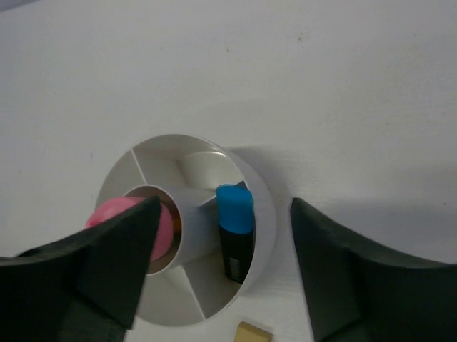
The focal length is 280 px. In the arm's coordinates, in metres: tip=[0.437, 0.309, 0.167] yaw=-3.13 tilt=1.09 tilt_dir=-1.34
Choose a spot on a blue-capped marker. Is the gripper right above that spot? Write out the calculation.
Blue-capped marker: at (235, 202)
Where the gripper would land: (252, 207)
Offset right in the image ≈ -0.009 m
Offset up in the image ≈ 0.004 m
Image right, in the arm's axes = (cos(yaw), sin(yaw)) = (cos(-3.13), sin(-3.13)) = (-1.000, -0.012)
Image up, in the arm's axes = (-sin(yaw), cos(yaw)) = (0.012, -1.000)
Move = offset right × image right + offset up × image up = -0.009 × (-1.000, -0.012) + 0.004 × (0.012, -1.000) = (0.009, -0.004) m
New position = tip + move = (0.437, 0.309) + (0.009, -0.004) = (0.446, 0.305) m
Distance to move = √(0.009² + (-0.004)²) = 0.010 m
Lined up (within 0.02 m)? 0.010 < 0.02, so yes
